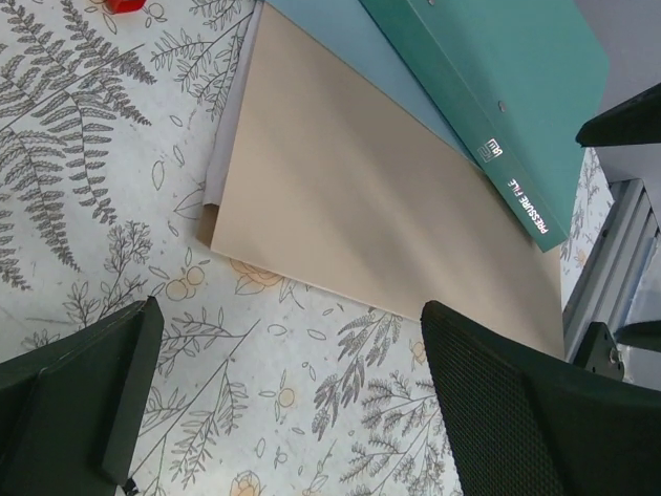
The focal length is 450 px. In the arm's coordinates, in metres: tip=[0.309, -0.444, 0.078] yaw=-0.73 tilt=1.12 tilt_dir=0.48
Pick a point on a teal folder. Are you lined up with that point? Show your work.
Teal folder: at (500, 52)
Where the gripper would land if it went straight down: (205, 306)
Gap right in the picture ≈ 0.202 m
Gap up in the picture ≈ 0.178 m
Picture right, in the arm's axes = (cos(yaw), sin(yaw)) = (cos(-0.73), sin(-0.73)) = (0.745, -0.667)
Picture up, in the arm's axes = (-sin(yaw), cos(yaw)) = (0.667, 0.745)
Move = gap right × picture right + gap up × picture up = 0.202 × (0.745, -0.667) + 0.178 × (0.667, 0.745) = (0.269, -0.002) m
Goal = tip + move = (0.309, -0.444) + (0.269, -0.002) = (0.578, -0.446) m
Length of the move = √(0.269² + (-0.002)²) = 0.269 m
Lined up (within 0.02 m)? 0.269 ≥ 0.02, so no
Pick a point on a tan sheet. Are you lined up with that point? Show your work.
Tan sheet: at (362, 212)
Where the gripper would land if it went straight down: (205, 306)
Gap right in the picture ≈ 0.081 m
Gap up in the picture ≈ 0.051 m
Picture right, in the arm's axes = (cos(yaw), sin(yaw)) = (cos(-0.73), sin(-0.73)) = (0.745, -0.667)
Picture up, in the arm's axes = (-sin(yaw), cos(yaw)) = (0.667, 0.745)
Move = gap right × picture right + gap up × picture up = 0.081 × (0.745, -0.667) + 0.051 × (0.667, 0.745) = (0.094, -0.016) m
Goal = tip + move = (0.309, -0.444) + (0.094, -0.016) = (0.403, -0.460) m
Length of the move = √(0.094² + (-0.016)²) = 0.095 m
Lined up (within 0.02 m)? 0.095 ≥ 0.02, so no
